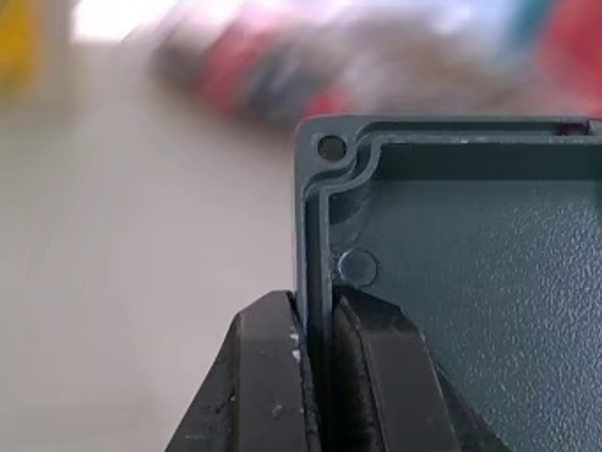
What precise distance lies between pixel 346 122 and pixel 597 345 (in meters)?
0.051

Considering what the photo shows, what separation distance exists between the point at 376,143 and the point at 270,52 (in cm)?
38.9

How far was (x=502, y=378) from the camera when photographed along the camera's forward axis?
10.5 centimetres

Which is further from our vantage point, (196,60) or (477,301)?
(196,60)

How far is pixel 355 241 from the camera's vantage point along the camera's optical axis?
108 millimetres

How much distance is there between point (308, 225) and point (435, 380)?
3.2 centimetres

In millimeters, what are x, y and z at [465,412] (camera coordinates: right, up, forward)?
(16, -18, 68)

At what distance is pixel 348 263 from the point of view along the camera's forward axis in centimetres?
10.7

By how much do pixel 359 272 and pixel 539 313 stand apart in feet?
0.093

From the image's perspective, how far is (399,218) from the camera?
0.110m

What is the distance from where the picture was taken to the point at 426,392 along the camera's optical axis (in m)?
0.069

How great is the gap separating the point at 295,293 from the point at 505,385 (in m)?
0.037

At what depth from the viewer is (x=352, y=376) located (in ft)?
0.241

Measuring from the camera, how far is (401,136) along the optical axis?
0.339ft

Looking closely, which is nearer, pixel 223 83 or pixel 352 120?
pixel 352 120

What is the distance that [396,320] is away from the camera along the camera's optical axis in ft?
0.261

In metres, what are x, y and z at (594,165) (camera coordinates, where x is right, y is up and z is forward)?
(0.046, 0.009, 0.113)

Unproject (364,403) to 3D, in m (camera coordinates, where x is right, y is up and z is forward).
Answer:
(0.006, -0.017, 0.068)

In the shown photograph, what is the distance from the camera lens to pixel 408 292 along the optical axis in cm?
10.7

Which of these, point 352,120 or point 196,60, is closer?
point 352,120
